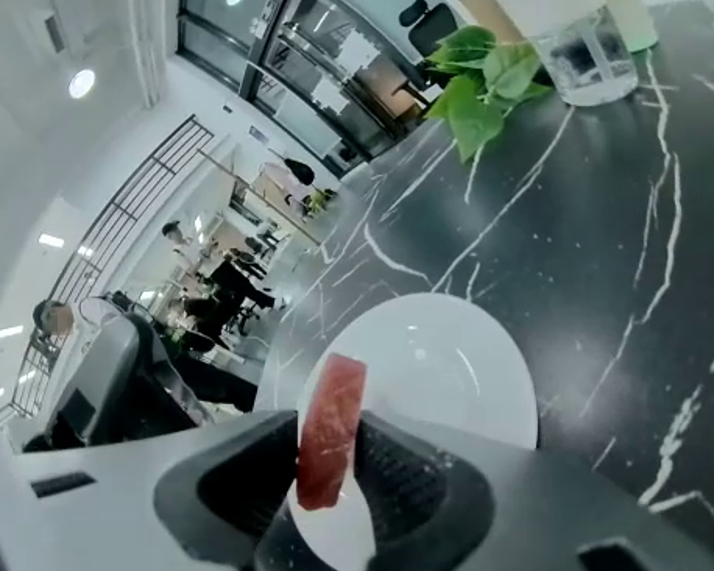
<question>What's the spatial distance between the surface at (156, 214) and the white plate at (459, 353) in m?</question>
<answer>5.13 metres</answer>
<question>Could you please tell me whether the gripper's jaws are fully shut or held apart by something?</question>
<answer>The jaws are held apart, closed around a reddish strip-shaped item.</answer>
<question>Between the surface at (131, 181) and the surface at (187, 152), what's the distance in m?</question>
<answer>1.26 metres</answer>
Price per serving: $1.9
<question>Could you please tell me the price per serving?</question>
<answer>The price per serving is $1.9.</answer>
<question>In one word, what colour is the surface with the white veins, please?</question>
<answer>Black</answer>
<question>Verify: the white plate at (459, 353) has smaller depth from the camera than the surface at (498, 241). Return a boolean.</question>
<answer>True</answer>
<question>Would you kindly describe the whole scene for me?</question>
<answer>A gripper with dark fingers is near a round white plate on a dark, white-veined tabletop, with a reddish strip between its fingers. Green leaves and a clear container sit further along the table. In the background is a bright indoor space with people, a railing and glass-panelled doors or partitions.</answer>
